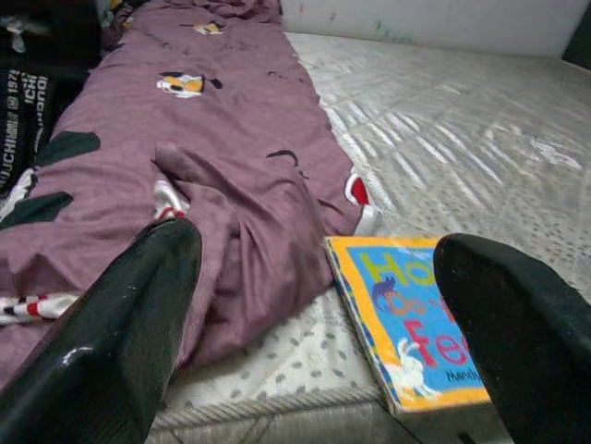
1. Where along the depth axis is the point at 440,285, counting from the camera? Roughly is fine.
101 millimetres
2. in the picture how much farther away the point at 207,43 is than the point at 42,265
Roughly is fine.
659 millimetres
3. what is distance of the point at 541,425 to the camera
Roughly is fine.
65 millimetres
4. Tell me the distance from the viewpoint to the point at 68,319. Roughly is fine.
60 millimetres
